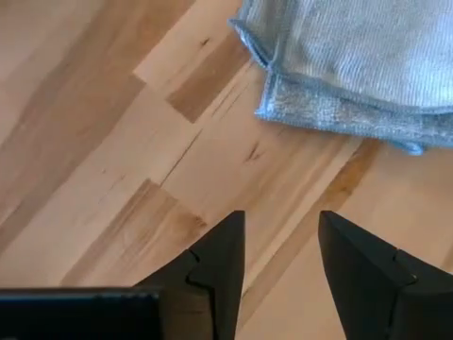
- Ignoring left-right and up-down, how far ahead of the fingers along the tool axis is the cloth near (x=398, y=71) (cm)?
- The cloth near (x=398, y=71): 9.3 centimetres.
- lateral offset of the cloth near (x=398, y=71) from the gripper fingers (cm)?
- Roughly 7.2 centimetres right.
